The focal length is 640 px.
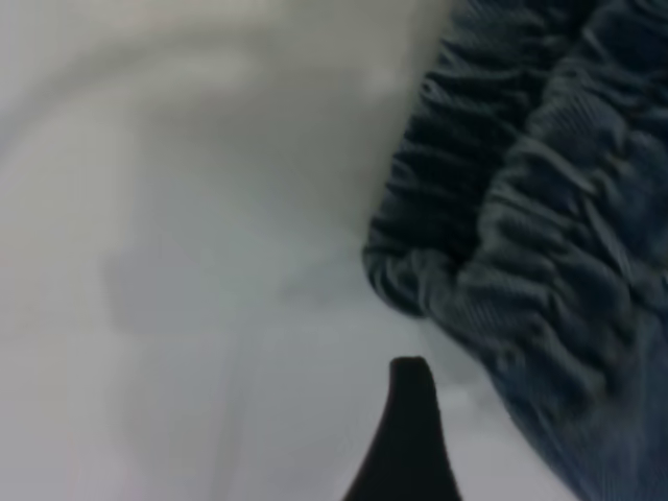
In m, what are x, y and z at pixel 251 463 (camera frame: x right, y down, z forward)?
(-0.021, 0.048, 0.148)

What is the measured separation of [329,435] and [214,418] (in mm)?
26

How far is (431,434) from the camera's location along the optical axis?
0.097 meters

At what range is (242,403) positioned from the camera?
14.4cm

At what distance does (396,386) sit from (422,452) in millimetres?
22

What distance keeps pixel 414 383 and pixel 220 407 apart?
5.2 cm

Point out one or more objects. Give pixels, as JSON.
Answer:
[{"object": "waistband", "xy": [522, 219]}]

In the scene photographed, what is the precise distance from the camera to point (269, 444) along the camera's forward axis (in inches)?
5.79

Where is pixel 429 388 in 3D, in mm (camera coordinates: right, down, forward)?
(15, 23, 112)

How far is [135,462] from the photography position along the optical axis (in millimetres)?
146

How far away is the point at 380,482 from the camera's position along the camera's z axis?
8.5cm

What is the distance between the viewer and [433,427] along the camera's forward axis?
0.099 meters

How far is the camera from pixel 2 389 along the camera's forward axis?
0.139m

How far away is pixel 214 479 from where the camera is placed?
0.488 ft
